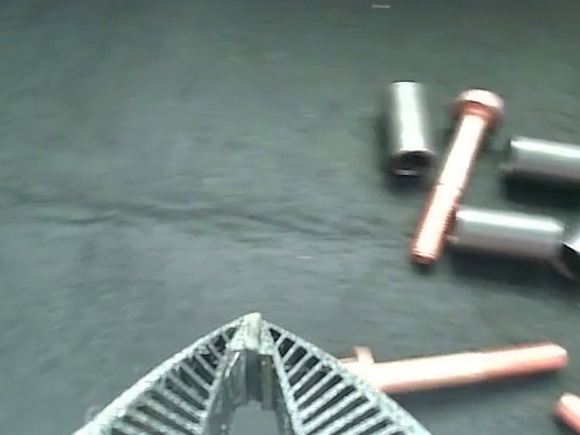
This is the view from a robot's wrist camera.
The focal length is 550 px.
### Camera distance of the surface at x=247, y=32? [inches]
Roughly 9.7 in.

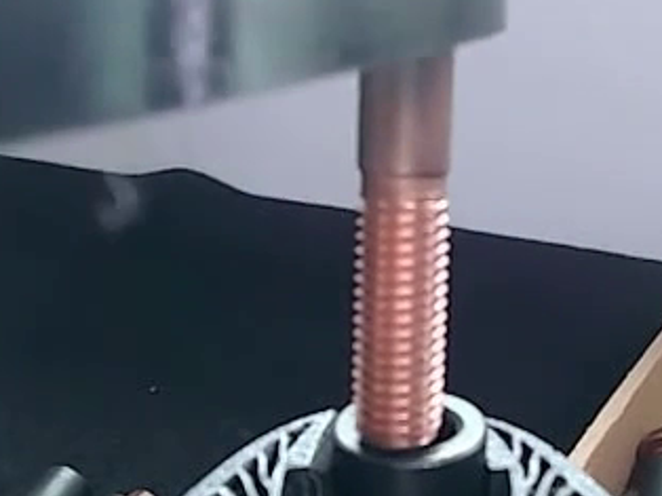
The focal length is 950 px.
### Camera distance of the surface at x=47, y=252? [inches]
Roughly 21.1 in.

